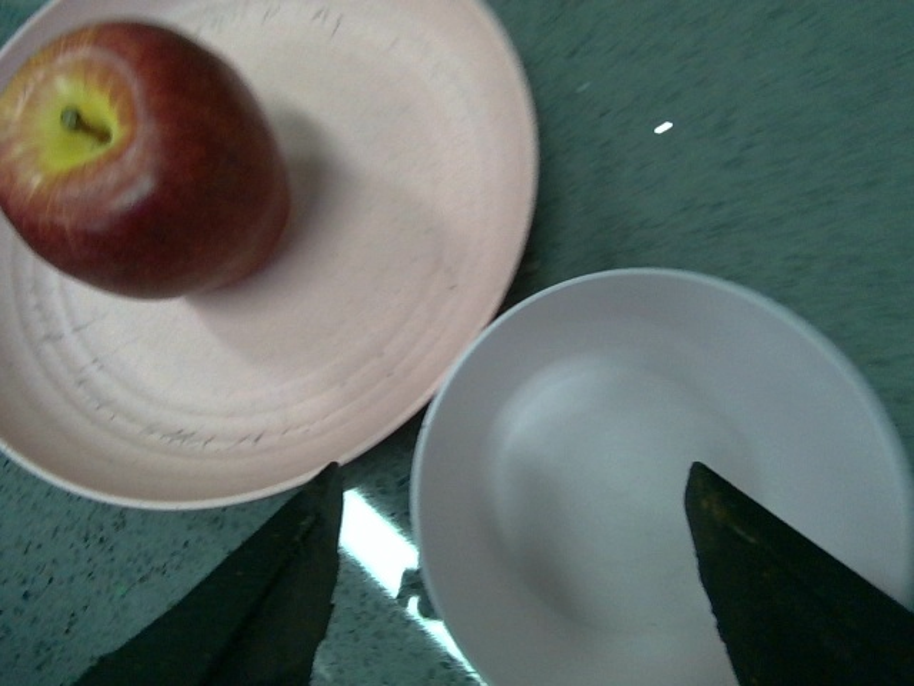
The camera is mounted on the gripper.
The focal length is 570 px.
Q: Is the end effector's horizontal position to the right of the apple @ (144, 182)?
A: Yes.
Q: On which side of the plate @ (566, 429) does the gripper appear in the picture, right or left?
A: Left.
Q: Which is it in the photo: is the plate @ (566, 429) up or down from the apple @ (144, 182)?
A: Down.
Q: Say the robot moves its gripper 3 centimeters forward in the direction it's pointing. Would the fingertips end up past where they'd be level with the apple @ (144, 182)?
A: No.
